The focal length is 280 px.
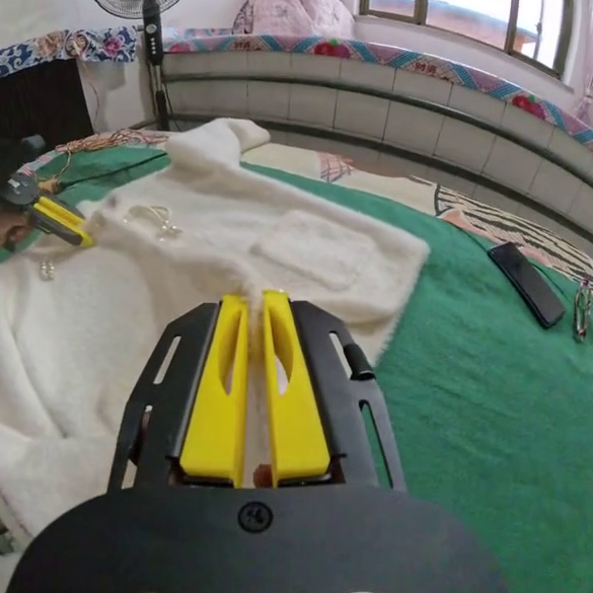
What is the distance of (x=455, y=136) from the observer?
105.2 cm

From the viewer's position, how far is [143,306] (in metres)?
0.37

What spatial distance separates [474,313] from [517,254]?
23.7 centimetres

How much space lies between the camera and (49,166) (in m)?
0.76

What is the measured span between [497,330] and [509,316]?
0.06 meters

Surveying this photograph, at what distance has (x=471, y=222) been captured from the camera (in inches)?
25.23

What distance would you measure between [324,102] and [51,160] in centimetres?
125.3

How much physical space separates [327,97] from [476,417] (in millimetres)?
1394

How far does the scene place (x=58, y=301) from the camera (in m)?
0.36

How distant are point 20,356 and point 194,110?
172.0 cm

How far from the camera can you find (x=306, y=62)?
1075mm

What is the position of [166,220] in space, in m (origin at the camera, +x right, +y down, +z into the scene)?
(-0.244, -0.147, 0.493)

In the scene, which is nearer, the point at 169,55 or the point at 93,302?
the point at 93,302

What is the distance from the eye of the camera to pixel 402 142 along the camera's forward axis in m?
1.18

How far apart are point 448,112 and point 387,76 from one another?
29.9cm

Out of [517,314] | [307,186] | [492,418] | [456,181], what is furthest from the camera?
[456,181]

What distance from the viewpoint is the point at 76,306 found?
0.36 meters

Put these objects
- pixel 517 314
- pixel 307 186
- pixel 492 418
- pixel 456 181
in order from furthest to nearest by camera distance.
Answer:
1. pixel 456 181
2. pixel 307 186
3. pixel 517 314
4. pixel 492 418

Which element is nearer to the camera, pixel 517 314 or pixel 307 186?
pixel 517 314

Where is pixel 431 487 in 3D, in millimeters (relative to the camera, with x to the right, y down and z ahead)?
(154, 206, 255)

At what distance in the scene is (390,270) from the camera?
0.44 metres

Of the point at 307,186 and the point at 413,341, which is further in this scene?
the point at 307,186

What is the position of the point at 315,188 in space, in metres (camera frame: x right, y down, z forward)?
(0.048, -0.253, 0.640)
